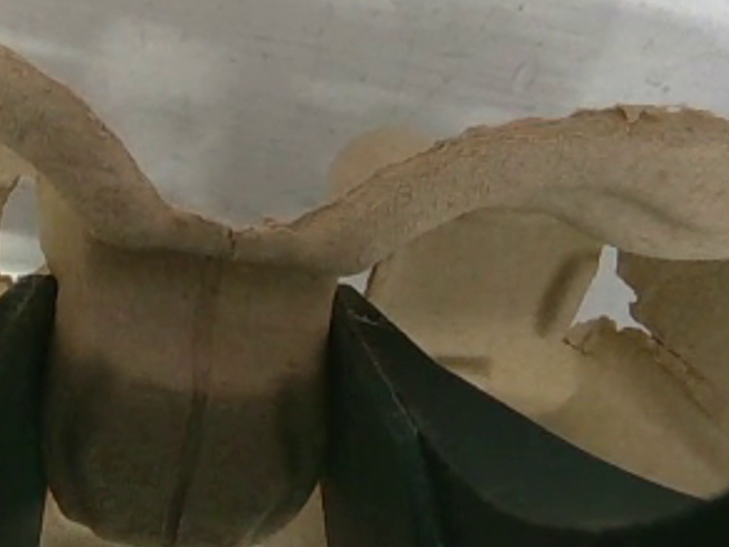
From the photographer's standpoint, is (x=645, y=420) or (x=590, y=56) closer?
(x=645, y=420)

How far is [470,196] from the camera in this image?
0.374ft

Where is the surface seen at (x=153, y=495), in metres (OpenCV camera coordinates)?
(-0.026, 0.027, 0.120)

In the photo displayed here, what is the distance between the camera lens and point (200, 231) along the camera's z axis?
11.1cm

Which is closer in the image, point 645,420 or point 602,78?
point 645,420

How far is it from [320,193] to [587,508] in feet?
0.439

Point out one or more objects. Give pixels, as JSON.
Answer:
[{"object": "moulded pulp cup carrier", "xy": [707, 271]}]

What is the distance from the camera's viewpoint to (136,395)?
11.5 cm

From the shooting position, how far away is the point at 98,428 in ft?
0.380

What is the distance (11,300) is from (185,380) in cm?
2.9

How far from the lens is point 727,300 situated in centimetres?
15.6

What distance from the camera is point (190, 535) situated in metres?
0.123

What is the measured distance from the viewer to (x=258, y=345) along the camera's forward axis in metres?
0.117

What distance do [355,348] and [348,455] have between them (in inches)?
0.48

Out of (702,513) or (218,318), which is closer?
(702,513)

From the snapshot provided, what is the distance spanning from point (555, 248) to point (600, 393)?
2.9 cm

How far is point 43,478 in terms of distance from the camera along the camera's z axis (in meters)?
0.124

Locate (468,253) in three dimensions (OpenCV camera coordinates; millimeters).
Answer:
(16, -3, 157)
